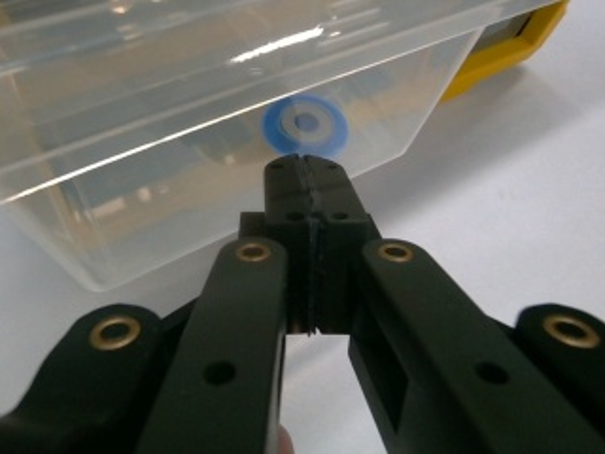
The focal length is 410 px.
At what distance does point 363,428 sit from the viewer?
0.680 feet

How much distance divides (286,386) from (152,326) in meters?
0.163

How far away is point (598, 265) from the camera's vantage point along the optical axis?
0.906 ft

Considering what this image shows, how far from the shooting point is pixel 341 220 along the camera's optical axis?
0.093 m

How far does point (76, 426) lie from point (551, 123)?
0.383 metres

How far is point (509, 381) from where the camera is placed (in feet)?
0.181

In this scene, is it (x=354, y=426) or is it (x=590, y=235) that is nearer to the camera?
(x=354, y=426)

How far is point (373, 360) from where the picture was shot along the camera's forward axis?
0.084 meters

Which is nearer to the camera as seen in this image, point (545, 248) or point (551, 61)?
point (545, 248)

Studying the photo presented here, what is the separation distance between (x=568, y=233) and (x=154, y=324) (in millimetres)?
300

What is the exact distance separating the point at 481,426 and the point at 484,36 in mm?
349

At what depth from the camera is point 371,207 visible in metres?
0.276

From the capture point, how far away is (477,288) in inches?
10.07

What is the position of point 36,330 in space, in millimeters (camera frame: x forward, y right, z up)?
(208, -141, -55)

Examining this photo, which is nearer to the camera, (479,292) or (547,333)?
(547,333)

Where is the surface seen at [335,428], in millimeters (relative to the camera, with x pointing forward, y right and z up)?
(205, 16, -100)

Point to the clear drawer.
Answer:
(159,122)

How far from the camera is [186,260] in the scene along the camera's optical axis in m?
0.240
